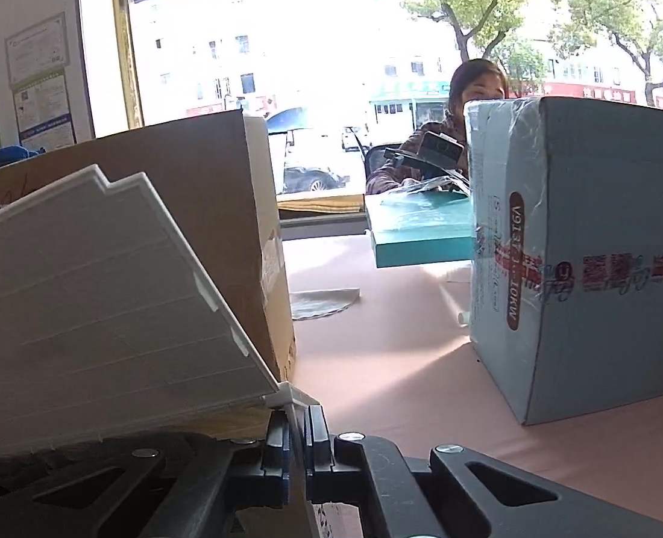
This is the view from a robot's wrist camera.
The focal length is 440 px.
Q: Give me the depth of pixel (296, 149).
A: approximately 145.8 inches
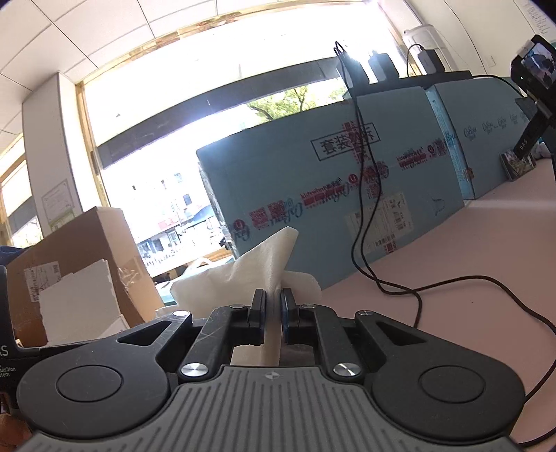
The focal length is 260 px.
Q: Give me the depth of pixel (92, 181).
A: approximately 71.9 inches
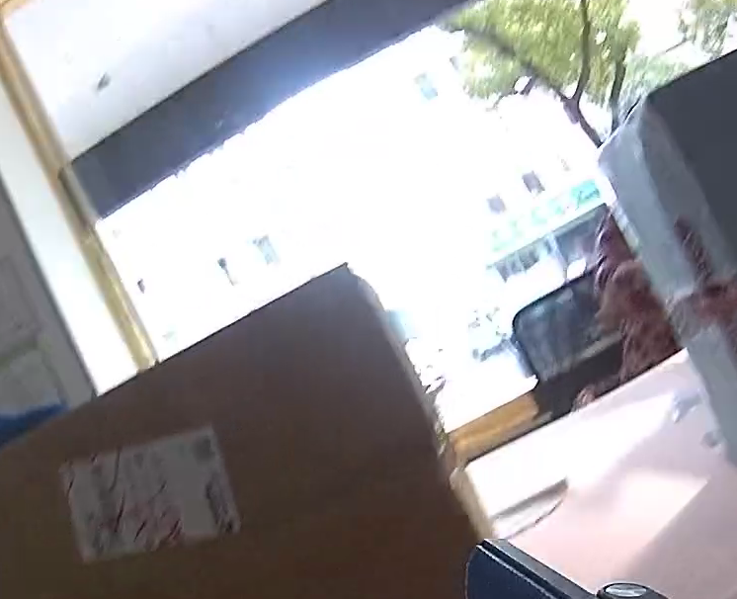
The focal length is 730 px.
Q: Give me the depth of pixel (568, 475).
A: approximately 32.1 inches
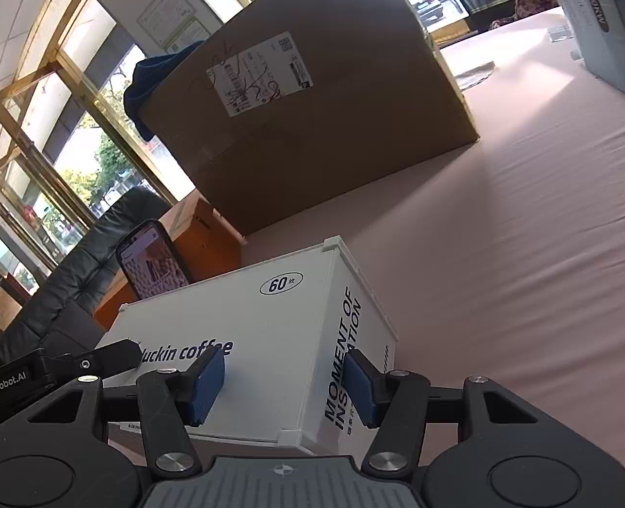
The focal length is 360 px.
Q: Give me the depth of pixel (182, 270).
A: approximately 17.1 inches
